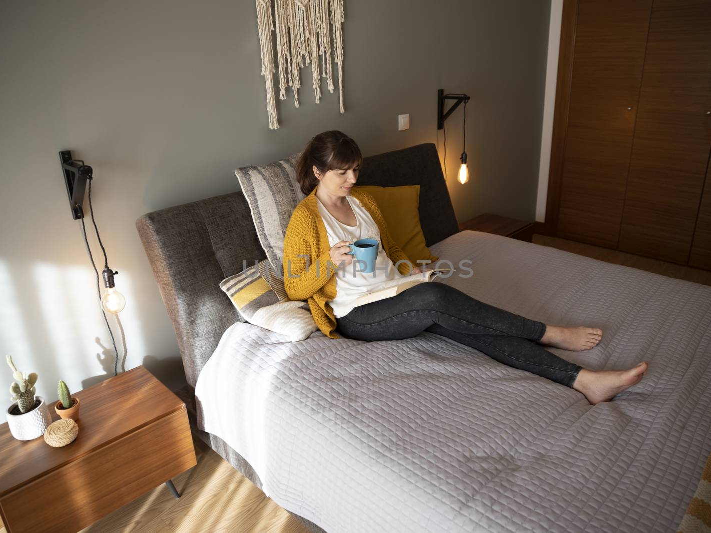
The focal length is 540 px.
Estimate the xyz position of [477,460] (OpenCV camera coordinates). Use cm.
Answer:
(29, 46, 128)

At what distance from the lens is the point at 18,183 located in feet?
5.55

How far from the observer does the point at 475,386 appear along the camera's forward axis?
156cm

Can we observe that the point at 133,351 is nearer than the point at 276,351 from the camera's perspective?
No

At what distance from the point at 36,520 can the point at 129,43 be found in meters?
1.50

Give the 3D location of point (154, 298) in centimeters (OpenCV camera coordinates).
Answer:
(-78, 12, 209)

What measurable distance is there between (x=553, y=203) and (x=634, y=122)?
2.63 ft

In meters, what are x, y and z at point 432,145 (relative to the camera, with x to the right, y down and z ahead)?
(0.40, -0.63, 2.80)

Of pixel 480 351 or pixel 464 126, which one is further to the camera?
pixel 464 126

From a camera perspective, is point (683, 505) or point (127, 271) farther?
point (127, 271)

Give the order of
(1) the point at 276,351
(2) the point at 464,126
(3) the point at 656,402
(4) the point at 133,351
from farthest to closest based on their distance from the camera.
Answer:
1. (2) the point at 464,126
2. (4) the point at 133,351
3. (1) the point at 276,351
4. (3) the point at 656,402

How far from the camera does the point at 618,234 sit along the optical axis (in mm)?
3814

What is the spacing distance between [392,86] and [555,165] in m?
1.76

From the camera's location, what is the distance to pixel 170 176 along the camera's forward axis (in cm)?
203

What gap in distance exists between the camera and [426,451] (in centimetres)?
131

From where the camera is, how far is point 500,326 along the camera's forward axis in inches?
68.9

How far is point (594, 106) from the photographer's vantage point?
3650 mm

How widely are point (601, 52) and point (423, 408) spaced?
10.0ft

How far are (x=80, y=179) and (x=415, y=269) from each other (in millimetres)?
1219

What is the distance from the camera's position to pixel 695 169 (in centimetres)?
333

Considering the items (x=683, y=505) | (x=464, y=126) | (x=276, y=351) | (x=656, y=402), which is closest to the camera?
(x=683, y=505)

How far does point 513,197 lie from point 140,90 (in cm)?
278

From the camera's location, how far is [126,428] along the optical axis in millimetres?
1673
